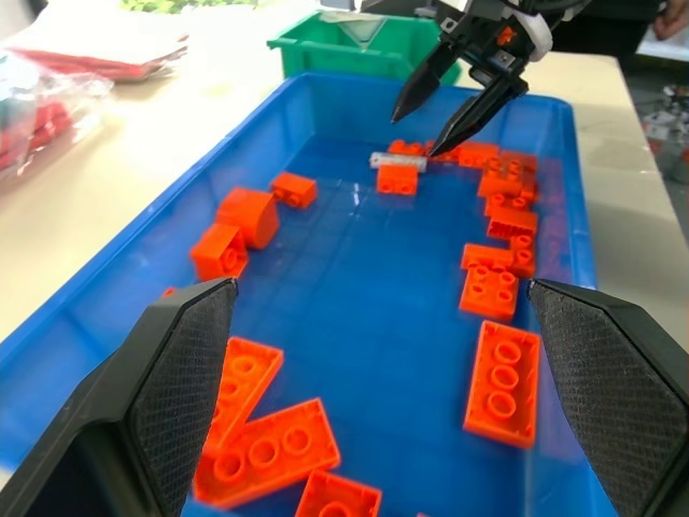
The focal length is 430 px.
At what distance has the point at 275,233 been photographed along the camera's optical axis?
0.296m

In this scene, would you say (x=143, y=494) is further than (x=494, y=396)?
No

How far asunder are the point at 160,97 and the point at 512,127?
39.5cm

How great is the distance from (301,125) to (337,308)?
0.196m

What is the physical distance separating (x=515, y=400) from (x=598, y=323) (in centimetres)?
13.5

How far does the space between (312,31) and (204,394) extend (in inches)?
18.18

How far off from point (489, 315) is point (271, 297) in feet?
0.417

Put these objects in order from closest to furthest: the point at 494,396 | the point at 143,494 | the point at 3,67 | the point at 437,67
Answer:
1. the point at 143,494
2. the point at 494,396
3. the point at 437,67
4. the point at 3,67

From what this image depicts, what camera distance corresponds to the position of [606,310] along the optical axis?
75 mm

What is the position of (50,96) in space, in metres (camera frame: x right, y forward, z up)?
(-0.281, 0.396, 0.158)

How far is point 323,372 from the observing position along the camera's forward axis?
21.8 centimetres

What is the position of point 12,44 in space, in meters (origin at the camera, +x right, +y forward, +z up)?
(-0.398, 0.498, 0.261)

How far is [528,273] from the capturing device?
258mm

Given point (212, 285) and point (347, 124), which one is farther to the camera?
point (347, 124)

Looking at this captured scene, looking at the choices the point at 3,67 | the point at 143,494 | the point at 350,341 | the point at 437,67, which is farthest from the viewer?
the point at 3,67

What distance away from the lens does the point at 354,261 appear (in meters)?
0.277

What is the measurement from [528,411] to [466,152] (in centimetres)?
22.4

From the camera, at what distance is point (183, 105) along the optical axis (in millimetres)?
477

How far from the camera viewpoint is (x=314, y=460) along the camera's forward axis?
0.178 metres

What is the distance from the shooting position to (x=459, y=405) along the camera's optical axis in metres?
0.205

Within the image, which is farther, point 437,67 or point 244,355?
point 437,67

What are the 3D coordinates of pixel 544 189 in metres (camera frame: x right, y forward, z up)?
(0.139, 0.294, 0.051)

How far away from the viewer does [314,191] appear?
316mm
